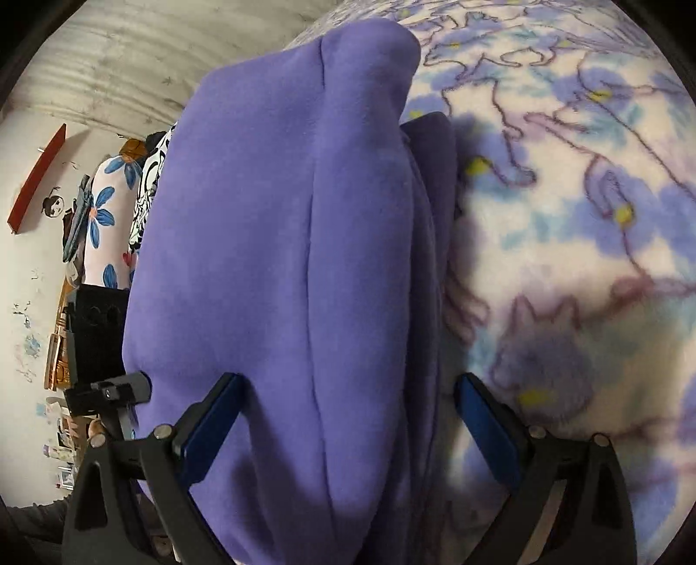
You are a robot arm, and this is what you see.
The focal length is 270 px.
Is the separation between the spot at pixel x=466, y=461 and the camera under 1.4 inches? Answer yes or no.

no

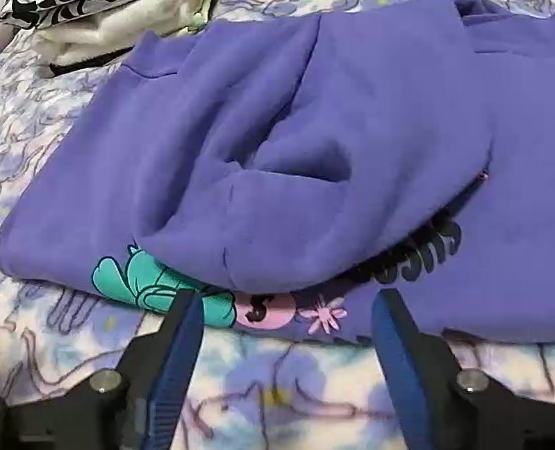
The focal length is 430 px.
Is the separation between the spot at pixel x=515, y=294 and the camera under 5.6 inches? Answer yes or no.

no

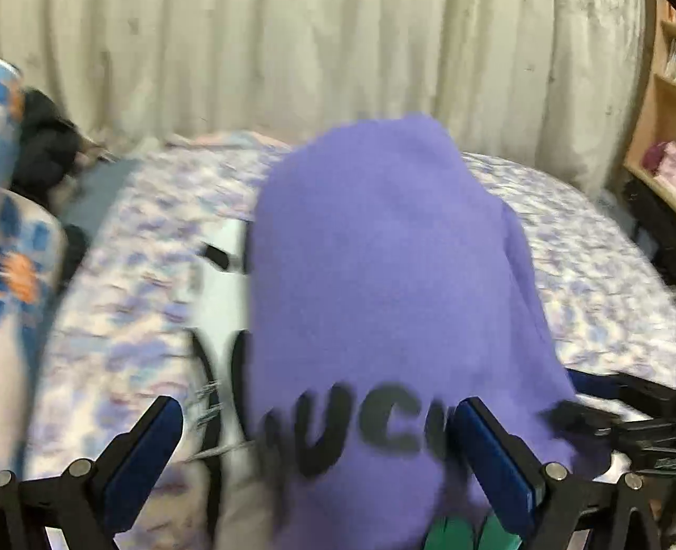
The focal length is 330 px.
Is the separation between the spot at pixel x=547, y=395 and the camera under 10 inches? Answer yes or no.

yes

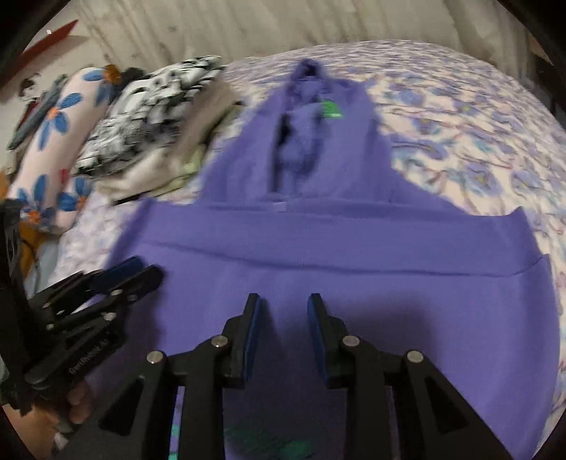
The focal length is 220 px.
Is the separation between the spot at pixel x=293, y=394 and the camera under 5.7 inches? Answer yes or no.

yes

